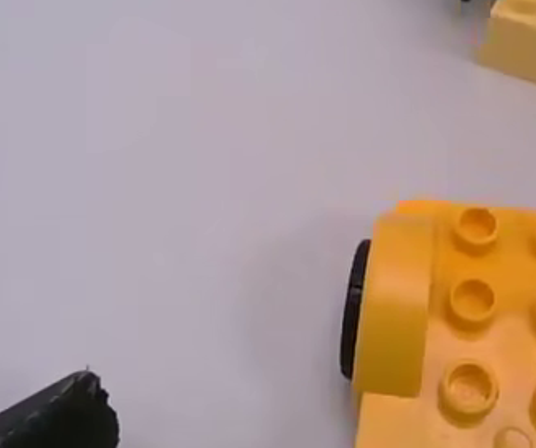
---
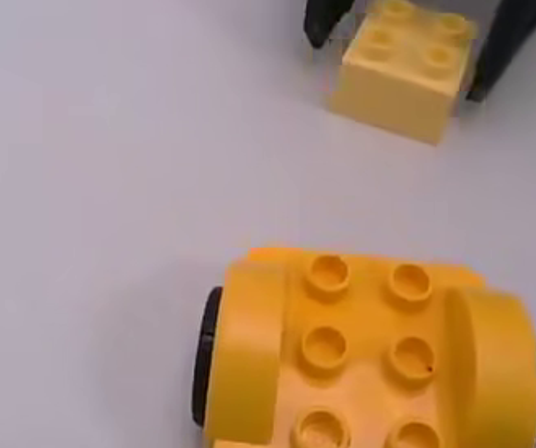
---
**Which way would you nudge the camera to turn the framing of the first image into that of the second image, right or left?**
Right

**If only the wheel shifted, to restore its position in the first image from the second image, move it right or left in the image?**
Right

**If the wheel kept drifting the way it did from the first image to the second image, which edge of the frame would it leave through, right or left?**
Left

